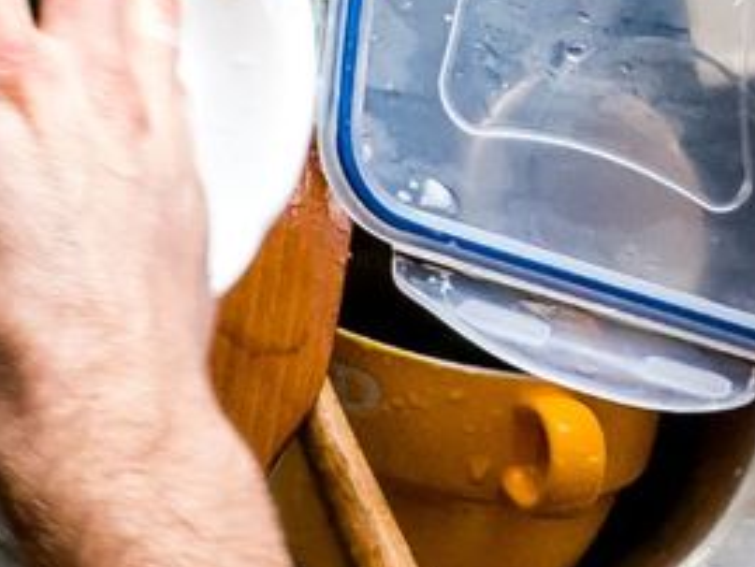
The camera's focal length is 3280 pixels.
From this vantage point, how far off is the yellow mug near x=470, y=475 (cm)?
93.1
